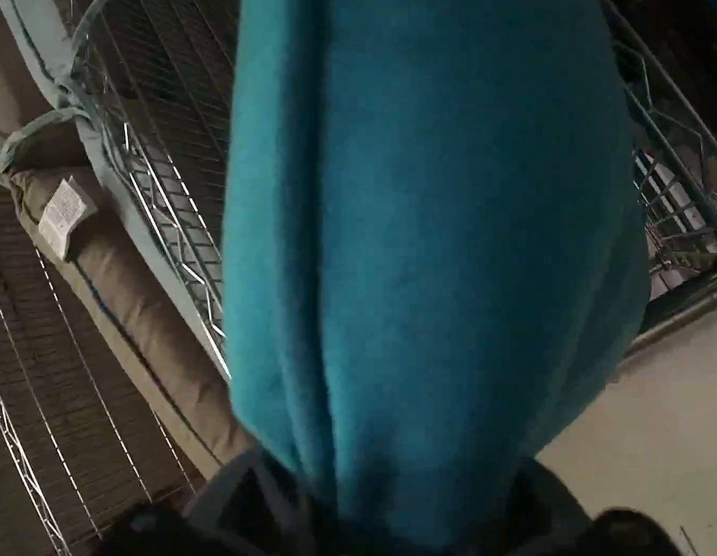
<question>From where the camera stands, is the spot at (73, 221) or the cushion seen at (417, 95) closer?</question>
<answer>cushion seen at (417, 95)</answer>
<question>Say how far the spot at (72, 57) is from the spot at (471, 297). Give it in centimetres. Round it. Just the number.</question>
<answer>56</answer>
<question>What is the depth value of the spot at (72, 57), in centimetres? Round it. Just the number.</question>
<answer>50</answer>
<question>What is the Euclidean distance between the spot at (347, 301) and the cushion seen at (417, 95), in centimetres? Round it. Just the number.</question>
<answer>4</answer>
